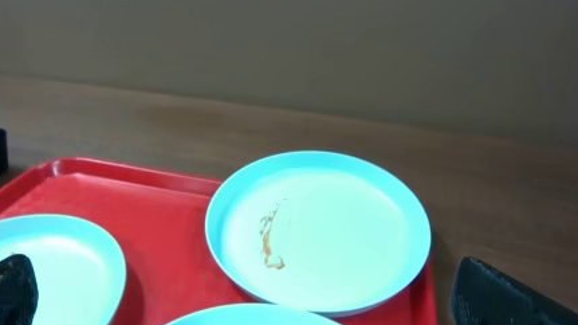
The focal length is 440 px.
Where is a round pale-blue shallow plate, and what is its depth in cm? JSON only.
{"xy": [318, 224], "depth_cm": 39.8}
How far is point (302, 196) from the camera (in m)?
0.425
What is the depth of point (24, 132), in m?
0.593
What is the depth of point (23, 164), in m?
0.513
